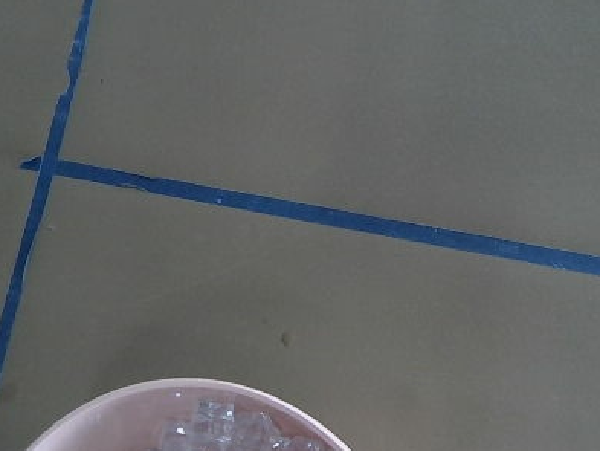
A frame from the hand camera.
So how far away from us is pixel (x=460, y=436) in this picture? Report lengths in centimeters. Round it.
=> The range from the camera to pixel (x=460, y=436) is 37 cm.
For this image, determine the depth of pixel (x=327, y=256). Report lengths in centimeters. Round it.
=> The camera's distance to pixel (x=327, y=256) comes out to 40 cm.
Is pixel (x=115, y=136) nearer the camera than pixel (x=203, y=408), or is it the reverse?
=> Between pixel (x=115, y=136) and pixel (x=203, y=408), the one more in the foreground is pixel (x=203, y=408).
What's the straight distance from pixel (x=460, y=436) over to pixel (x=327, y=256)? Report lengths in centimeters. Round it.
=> The real-world distance between pixel (x=460, y=436) and pixel (x=327, y=256) is approximately 12 cm.
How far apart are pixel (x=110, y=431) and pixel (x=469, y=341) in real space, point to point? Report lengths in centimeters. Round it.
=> Measured point to point, pixel (x=110, y=431) and pixel (x=469, y=341) are 19 cm apart.
